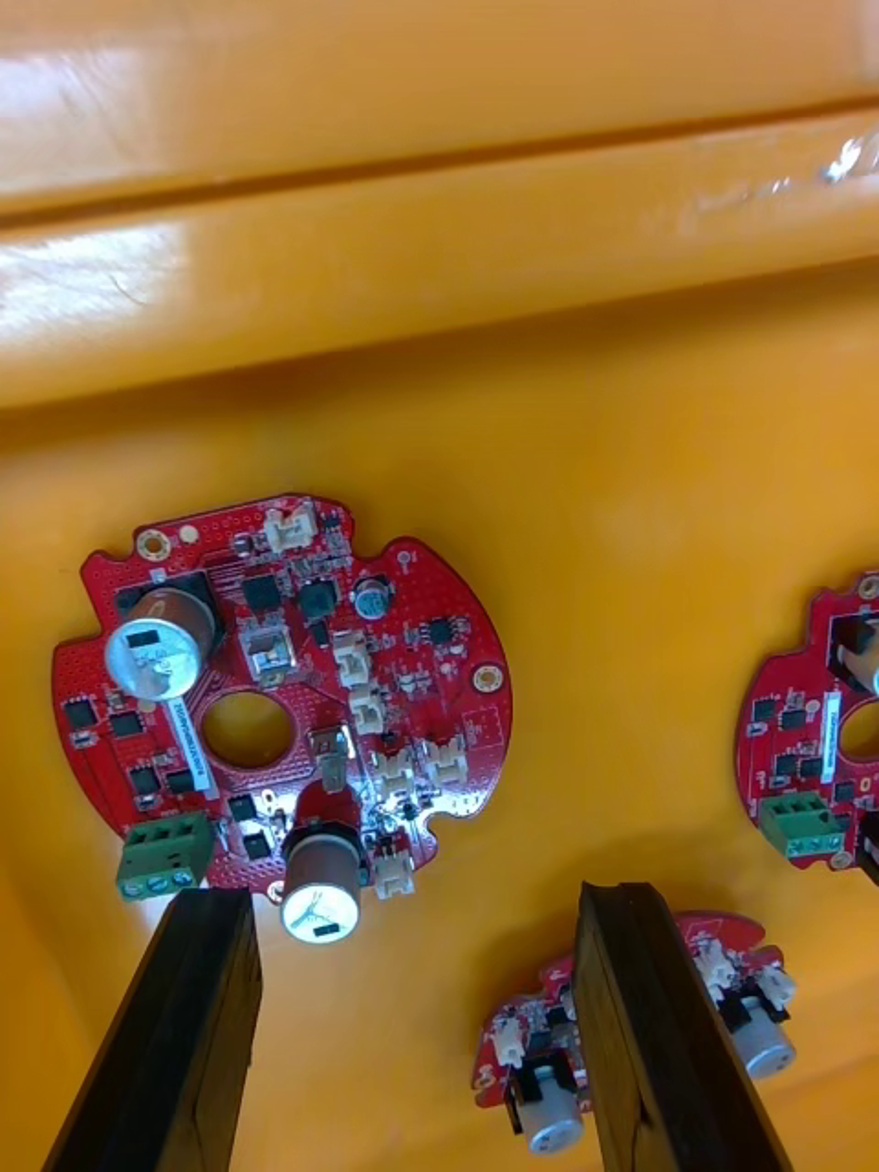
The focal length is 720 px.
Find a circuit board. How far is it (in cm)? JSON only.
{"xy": [398, 689], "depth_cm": 14.6}
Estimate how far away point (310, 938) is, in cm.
14.5
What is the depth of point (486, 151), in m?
0.070
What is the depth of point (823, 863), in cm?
21.2
